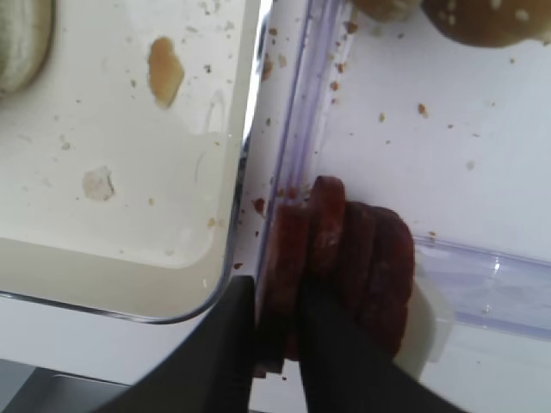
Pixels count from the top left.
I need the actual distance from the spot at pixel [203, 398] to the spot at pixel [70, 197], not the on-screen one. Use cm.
13.3 cm
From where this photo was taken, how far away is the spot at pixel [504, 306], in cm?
17.8 cm
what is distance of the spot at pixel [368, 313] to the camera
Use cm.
11.7 cm
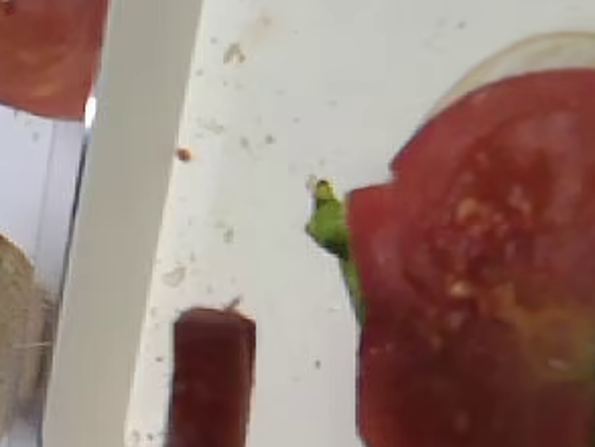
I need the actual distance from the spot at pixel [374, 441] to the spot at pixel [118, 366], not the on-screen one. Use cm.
10.9 cm
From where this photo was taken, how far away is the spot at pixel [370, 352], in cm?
18.6 cm
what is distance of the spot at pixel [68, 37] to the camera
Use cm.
26.7 cm
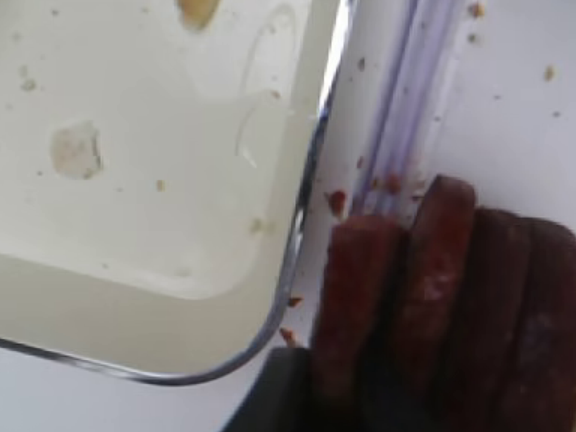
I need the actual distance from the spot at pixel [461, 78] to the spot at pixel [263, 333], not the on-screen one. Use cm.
7.4 cm
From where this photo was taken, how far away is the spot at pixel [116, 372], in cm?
17.3 cm
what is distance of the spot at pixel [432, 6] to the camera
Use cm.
16.0 cm
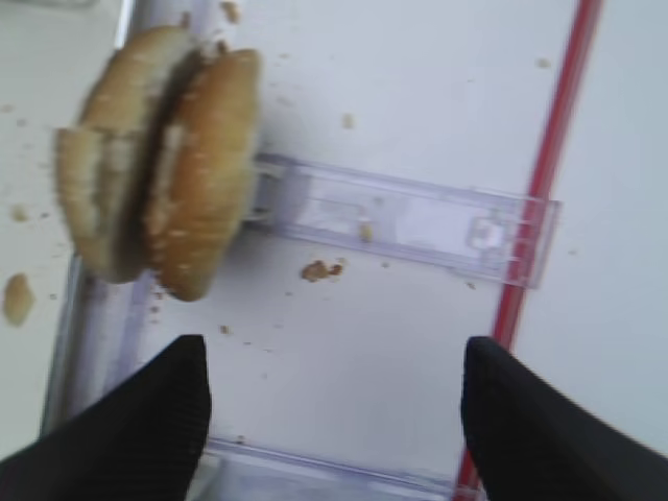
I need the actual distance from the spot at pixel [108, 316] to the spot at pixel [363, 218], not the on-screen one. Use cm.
12.5 cm
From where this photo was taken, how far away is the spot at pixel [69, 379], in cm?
23.3 cm
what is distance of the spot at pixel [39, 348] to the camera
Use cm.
23.4 cm
